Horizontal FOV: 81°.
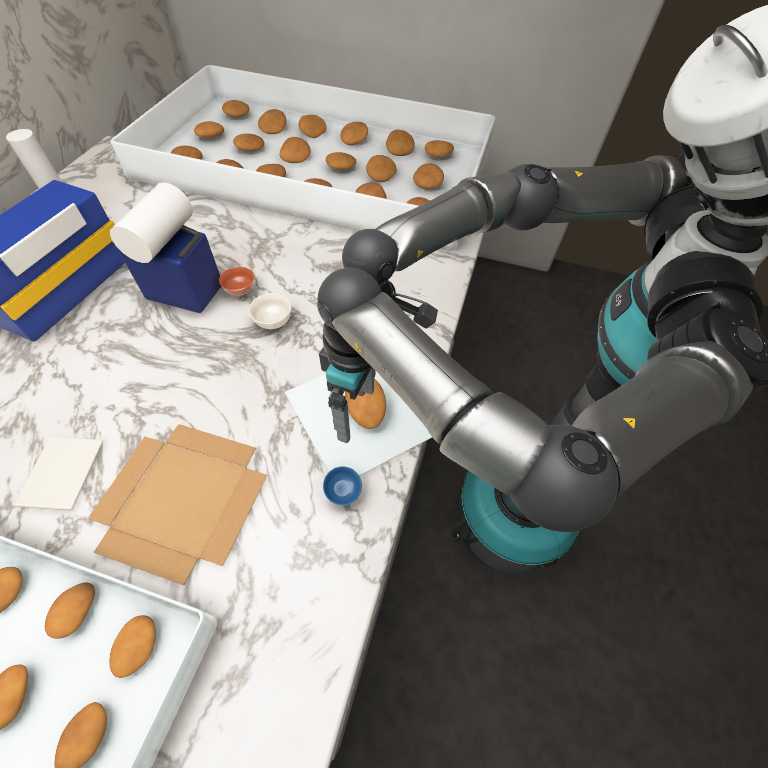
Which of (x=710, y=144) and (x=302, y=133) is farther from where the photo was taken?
(x=302, y=133)

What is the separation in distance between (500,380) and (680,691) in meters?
1.252

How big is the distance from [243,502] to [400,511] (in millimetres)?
326

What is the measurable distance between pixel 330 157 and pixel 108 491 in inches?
50.27

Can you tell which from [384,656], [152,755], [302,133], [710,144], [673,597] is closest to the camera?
[710,144]

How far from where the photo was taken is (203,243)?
1.151 m

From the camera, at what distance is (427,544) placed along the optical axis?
1.657 m

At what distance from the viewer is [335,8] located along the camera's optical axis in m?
1.813

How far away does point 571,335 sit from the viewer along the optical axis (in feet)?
7.394

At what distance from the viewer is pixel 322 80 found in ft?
6.718

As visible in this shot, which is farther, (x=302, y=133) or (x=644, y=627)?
(x=302, y=133)

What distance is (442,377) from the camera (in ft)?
1.303

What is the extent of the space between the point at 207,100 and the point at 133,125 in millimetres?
449

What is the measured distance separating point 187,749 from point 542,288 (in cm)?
235.2

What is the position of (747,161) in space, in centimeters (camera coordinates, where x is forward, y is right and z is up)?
(44.8, 36.1, 22.1)

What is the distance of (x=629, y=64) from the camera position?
167.6cm

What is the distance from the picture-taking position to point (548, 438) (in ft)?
1.210

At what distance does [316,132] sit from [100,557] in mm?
1595

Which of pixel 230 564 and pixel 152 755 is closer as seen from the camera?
pixel 152 755

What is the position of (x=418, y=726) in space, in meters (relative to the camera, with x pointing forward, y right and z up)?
(1.355, 0.104, -1.028)

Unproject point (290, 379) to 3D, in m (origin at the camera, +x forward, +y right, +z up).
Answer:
(1.120, -0.232, 0.011)

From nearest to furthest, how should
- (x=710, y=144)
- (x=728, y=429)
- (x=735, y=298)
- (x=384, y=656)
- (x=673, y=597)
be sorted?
(x=710, y=144), (x=735, y=298), (x=384, y=656), (x=673, y=597), (x=728, y=429)

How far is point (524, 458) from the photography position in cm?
36.2
